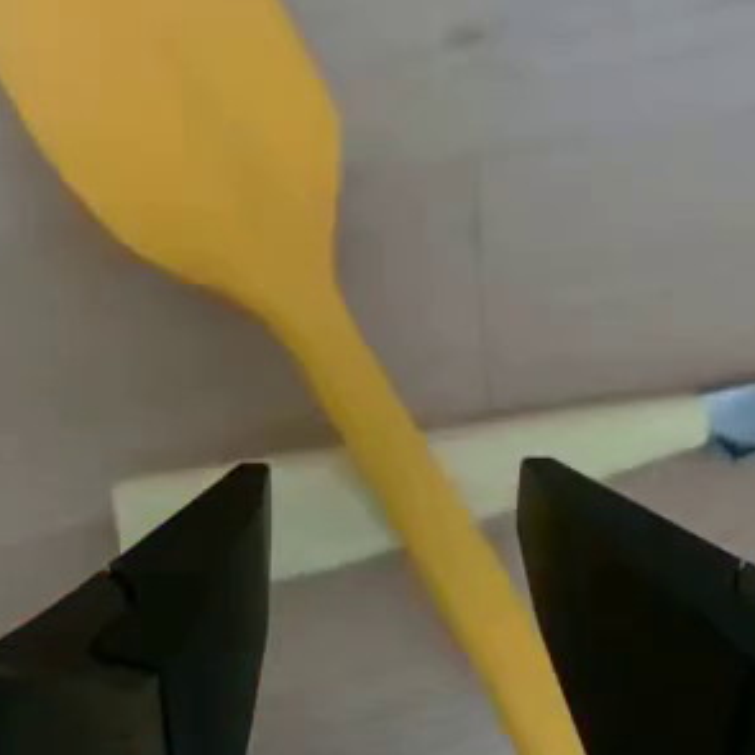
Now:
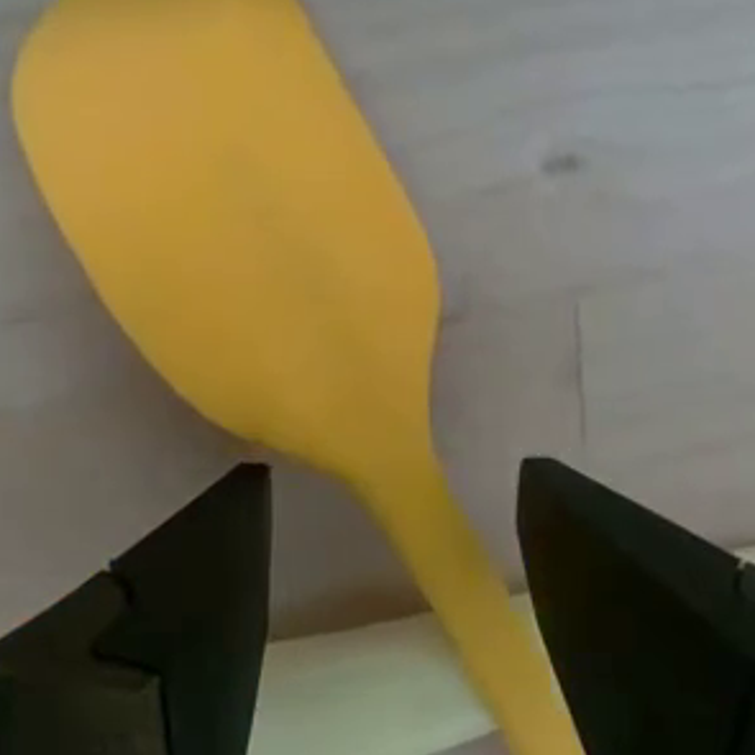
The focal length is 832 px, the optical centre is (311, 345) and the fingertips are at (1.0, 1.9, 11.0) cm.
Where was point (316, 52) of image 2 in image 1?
out of view
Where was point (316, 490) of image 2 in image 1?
[232, 322]
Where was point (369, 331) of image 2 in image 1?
[280, 185]
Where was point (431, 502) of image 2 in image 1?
[340, 341]
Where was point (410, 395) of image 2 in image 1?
[317, 240]
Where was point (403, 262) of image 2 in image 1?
[310, 127]
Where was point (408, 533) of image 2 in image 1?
[318, 369]
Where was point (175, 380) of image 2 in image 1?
[113, 224]
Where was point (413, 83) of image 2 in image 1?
out of view
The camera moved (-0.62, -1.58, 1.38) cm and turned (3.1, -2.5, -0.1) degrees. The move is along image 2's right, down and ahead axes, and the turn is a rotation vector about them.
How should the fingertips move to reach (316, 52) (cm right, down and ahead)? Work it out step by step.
In image 1: out of view, so can't triangulate
Depth ≈ 9.9 cm
Right of the camera = (x - centre x) · depth / focal length = (316 - 311) · 9.9 / 832 = 0.1 cm
Down from the camera = (y - centre y) · depth / focal length = (52 - 345) · 9.9 / 832 = -3.5 cm
From the fingertips = (right, down, depth) - fingertips = (0.1, -3.5, 9.9) - (1.0, 1.9, 11.0) = (-0.9, -5.4, -1.1) cm
Would closing now pinch that exact spot? no
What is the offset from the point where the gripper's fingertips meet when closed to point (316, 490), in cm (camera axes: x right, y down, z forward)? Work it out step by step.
In image 1: (232, 322)
Lens distortion: small
With the camera's turn undone = (232, 322) rotated by (-3.1, 2.5, 0.1) degrees = (269, 367)
Shift in y = 367 - 490 = -123 px
Pixels from centre = 367 - 345 = 22 px
Depth = (focal length · move down - pixels from centre · move ahead) / shift = (832 · (-1.58) - 22 · 1.38) / (-123) = (-1314.56 - 30.36) / (-123) = -1344.92 / (-123) = 10.9 cm
Right of the camera = (x - centre x) · depth / focal length = (316 - 311) · 10.9 / 832 = 0.1 cm
Down from the camera = (y - centre y) · depth / focal length = (490 - 345) · 10.9 / 832 = 1.9 cm
From the fingertips = (right, down, depth) - fingertips = (0.1, 1.9, 10.9) - (1.0, 1.9, 11.0) = (-0.9, 0.0, -0.1) cm
Would closing now pinch that exact spot? yes
